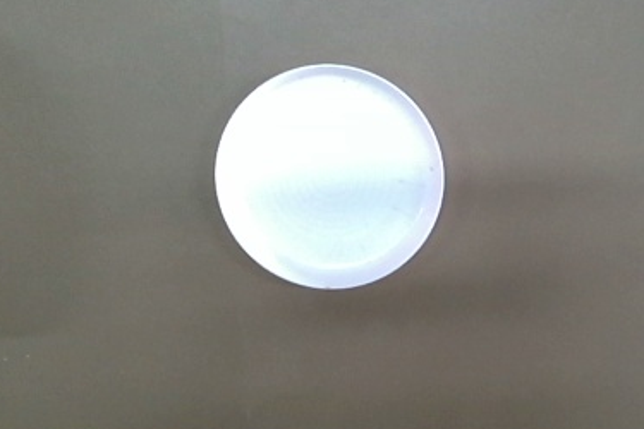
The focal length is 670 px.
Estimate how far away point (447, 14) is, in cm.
52.6
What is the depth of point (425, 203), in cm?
55.5
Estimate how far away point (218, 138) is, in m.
0.55
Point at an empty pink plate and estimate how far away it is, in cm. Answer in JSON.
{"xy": [327, 177], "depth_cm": 55.4}
